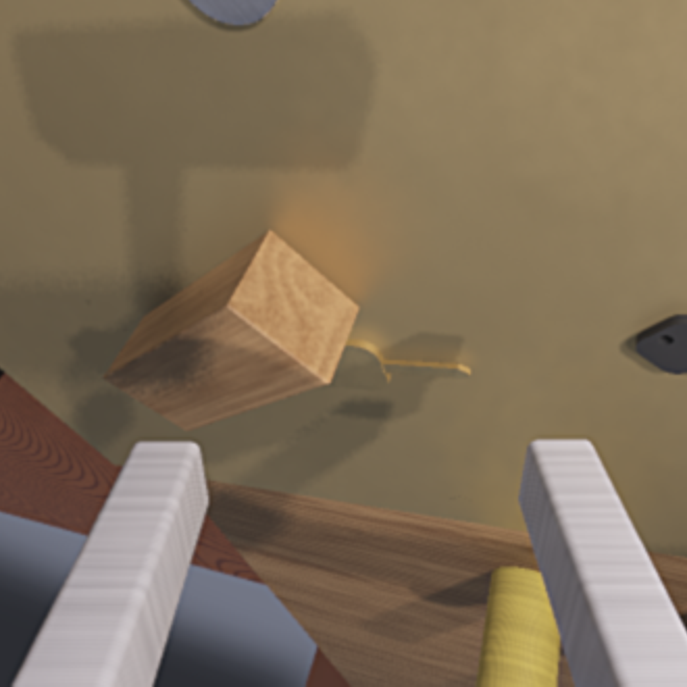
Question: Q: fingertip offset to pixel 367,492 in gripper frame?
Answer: 0.1cm right, 13.6cm down and 12.9cm forward

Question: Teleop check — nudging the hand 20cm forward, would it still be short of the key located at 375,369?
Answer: no

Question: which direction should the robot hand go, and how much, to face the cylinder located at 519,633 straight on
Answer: 7.8cm right and 20.1cm down

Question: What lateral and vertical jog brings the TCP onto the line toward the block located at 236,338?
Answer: 3.5cm left and 0.3cm up

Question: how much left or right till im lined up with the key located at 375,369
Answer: 0.4cm right

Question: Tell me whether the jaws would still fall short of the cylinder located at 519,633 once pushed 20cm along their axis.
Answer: no

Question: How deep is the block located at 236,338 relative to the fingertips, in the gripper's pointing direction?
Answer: 4.9cm

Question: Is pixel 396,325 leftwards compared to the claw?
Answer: no

